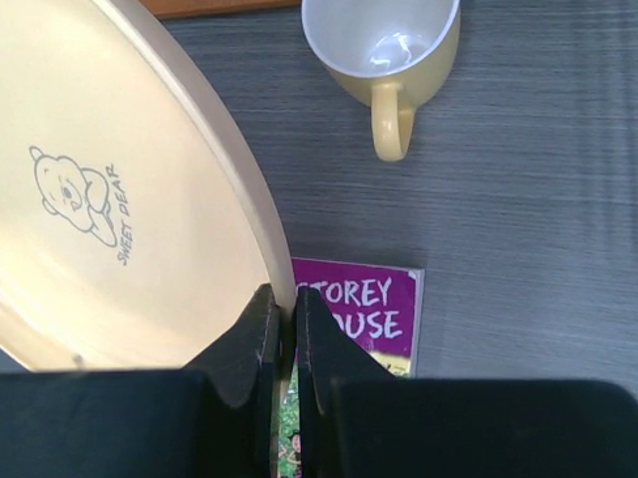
Q1. For this image, determine the depth of the purple book seen at (357, 310).
A1. It's roughly 33 cm from the lens.

Q2. How far back from the lens is the point at (106, 169)?
A2. It's 16 cm away.

Q3. Would the point at (334, 368) be more than 20 cm from the camera in this shot?
A3. no

Q4. what is distance of the point at (18, 90) to the camera
A4. The depth is 16 cm.

